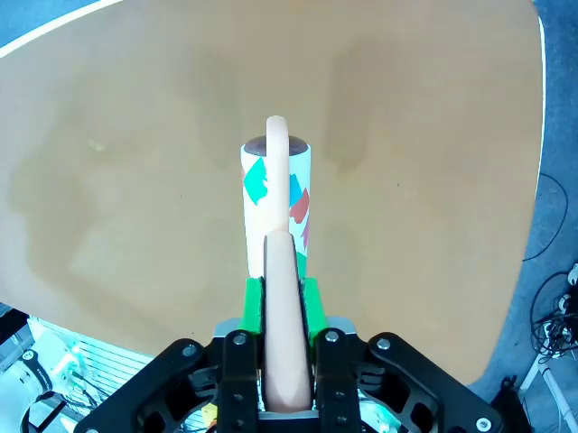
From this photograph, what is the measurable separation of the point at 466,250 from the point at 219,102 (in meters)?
0.368

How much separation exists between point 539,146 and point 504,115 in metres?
0.068

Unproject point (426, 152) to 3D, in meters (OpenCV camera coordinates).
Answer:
(0.162, -0.082, 0.358)

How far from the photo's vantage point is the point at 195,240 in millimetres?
441

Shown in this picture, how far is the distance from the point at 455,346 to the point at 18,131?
0.846 meters

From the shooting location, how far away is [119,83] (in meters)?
0.390

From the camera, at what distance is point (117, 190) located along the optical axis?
0.440 meters

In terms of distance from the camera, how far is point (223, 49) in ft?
1.173

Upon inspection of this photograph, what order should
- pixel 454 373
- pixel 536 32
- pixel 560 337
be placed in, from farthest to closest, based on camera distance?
pixel 560 337 → pixel 454 373 → pixel 536 32

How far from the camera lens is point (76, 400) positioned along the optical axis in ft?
2.591

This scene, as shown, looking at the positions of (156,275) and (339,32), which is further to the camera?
(156,275)

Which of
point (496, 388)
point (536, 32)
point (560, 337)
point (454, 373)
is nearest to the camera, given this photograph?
point (536, 32)

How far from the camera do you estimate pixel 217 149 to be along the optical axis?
1.303 feet

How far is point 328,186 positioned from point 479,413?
0.334m

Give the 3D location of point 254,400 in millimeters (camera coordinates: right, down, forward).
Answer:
(-10, 51, 83)

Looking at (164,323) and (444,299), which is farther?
(164,323)

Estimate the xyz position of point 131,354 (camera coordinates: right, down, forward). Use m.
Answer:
(-0.380, 0.319, 0.677)

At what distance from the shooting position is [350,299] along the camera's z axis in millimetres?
429

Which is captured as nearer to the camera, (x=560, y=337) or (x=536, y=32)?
(x=536, y=32)

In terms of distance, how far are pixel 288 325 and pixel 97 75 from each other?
46.9 centimetres

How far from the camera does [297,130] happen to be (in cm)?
37.5

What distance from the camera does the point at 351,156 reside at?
1.227ft

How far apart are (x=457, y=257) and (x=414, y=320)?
10.8 centimetres
